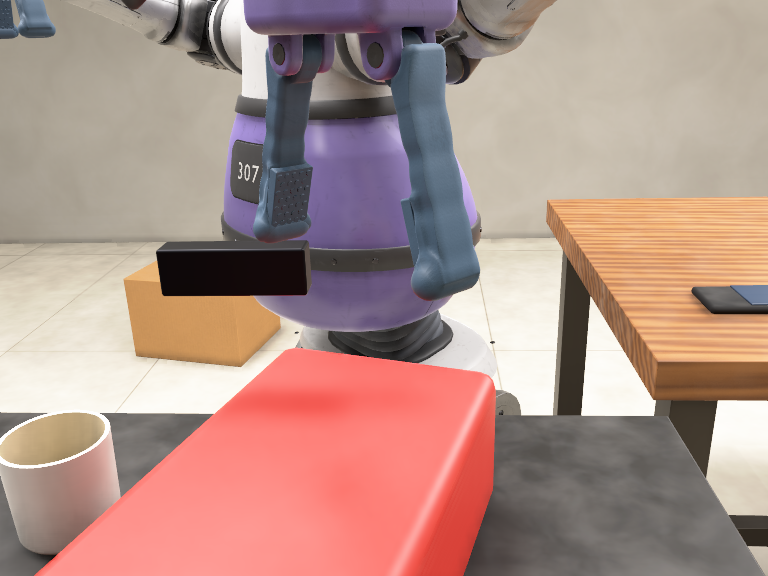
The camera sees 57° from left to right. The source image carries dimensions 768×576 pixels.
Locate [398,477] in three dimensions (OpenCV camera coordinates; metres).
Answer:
(0.007, 0.097, 0.362)

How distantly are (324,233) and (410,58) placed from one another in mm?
663

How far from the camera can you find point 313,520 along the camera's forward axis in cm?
33.3

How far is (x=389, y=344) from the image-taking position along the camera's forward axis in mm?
1116

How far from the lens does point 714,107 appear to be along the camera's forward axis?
11.655ft

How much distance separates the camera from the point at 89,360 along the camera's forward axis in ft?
8.37

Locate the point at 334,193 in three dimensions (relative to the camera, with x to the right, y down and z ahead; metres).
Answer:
(-0.063, -0.120, 0.900)

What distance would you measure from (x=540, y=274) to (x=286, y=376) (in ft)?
9.59

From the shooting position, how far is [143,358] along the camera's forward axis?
255.5 cm

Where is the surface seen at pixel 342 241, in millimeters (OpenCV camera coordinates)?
(-53, -60, 909)

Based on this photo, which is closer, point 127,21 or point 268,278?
point 268,278

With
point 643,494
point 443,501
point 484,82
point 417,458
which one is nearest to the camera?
point 443,501

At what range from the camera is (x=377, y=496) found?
0.35 metres

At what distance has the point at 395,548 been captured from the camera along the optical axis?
0.31 m

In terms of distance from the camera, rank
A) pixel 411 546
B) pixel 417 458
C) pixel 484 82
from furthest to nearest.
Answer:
pixel 484 82, pixel 417 458, pixel 411 546

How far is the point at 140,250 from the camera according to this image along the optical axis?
12.567ft

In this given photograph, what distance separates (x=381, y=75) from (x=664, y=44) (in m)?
3.65

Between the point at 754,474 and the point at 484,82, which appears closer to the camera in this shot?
the point at 754,474

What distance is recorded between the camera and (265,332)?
8.655 feet

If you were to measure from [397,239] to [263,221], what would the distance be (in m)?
0.57

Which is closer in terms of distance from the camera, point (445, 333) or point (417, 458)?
point (417, 458)

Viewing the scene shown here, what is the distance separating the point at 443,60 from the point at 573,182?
362.4 centimetres

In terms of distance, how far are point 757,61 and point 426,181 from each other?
3.83m
